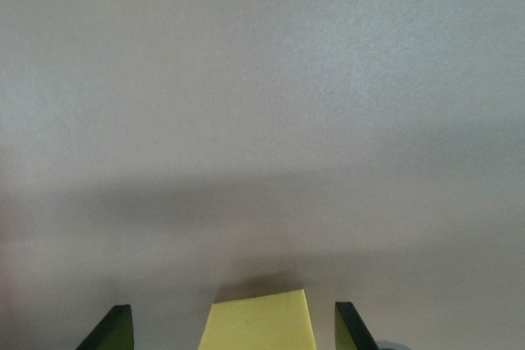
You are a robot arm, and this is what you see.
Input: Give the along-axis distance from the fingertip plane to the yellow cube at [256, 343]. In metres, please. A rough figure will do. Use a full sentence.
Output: The remaining forward travel before the fingers are even with the yellow cube at [256, 343] is 0.01 m.
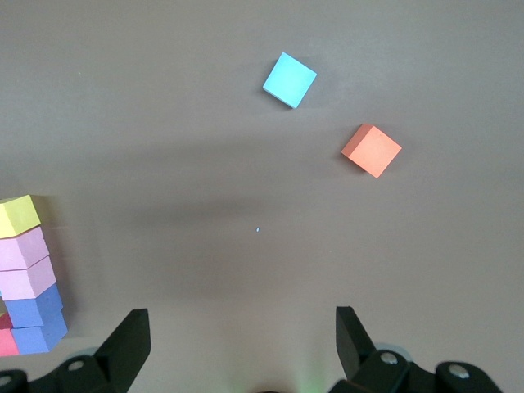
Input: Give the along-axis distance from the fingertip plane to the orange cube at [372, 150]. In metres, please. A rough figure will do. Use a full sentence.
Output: The remaining forward travel before the fingers are even with the orange cube at [372, 150] is 0.35 m.
